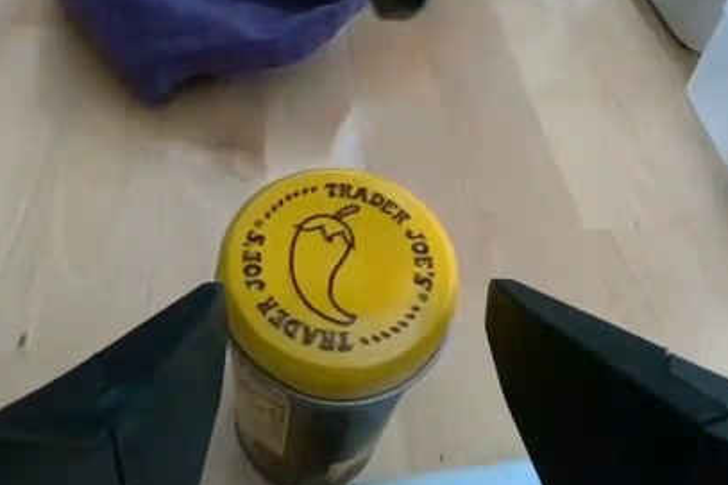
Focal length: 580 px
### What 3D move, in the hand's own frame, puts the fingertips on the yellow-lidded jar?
Left 2 mm, up 3 mm, forward 7 mm

